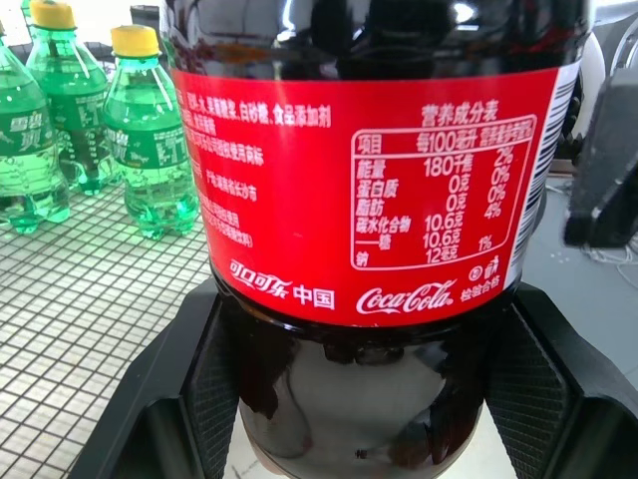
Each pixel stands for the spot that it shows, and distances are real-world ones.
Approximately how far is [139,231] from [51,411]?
0.545ft

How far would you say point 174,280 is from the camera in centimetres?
30.0

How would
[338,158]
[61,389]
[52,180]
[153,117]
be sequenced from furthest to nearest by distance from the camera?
1. [52,180]
2. [153,117]
3. [61,389]
4. [338,158]

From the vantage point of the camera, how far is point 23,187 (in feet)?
0.978

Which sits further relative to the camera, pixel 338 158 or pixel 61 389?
pixel 61 389

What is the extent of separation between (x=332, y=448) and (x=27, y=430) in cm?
20.8

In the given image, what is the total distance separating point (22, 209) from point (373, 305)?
0.348m

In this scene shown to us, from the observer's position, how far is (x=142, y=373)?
0.199 feet

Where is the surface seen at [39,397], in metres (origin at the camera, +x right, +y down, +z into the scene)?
(-0.155, 0.087, 0.215)

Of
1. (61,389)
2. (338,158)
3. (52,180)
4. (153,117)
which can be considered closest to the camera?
(338,158)

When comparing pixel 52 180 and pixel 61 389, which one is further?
pixel 52 180

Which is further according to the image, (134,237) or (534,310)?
(134,237)

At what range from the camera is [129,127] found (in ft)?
0.886

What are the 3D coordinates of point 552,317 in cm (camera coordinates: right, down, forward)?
(4.1, 1.3, 6.8)

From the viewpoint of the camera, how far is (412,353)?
2.41 inches

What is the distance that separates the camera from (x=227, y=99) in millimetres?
52

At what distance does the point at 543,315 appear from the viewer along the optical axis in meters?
0.069

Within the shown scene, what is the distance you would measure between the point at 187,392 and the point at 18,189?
1.060 ft

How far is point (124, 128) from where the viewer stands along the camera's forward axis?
271 mm

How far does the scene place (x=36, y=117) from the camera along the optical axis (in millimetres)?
281

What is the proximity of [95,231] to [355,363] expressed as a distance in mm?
338

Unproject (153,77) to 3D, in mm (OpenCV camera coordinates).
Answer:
(-114, -113, 269)
